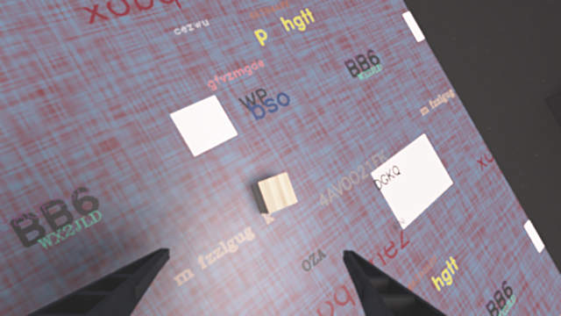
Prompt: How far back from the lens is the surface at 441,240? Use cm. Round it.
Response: approx. 27 cm

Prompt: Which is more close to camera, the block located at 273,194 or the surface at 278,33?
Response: the block located at 273,194

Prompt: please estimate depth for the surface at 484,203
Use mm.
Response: approx. 298 mm

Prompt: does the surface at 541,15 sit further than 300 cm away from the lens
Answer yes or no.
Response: no

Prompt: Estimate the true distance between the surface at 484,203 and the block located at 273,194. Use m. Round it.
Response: approx. 0.25 m

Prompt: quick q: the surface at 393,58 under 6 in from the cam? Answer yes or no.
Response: no

